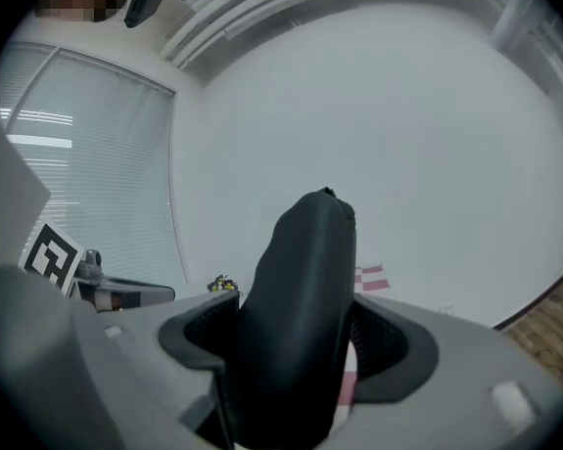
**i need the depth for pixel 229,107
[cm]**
92.7 cm

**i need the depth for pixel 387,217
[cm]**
55.1 cm

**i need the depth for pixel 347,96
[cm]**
57.1 cm

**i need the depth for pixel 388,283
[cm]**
39.4 cm

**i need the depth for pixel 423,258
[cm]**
47.7 cm

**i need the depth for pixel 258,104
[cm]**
81.2 cm

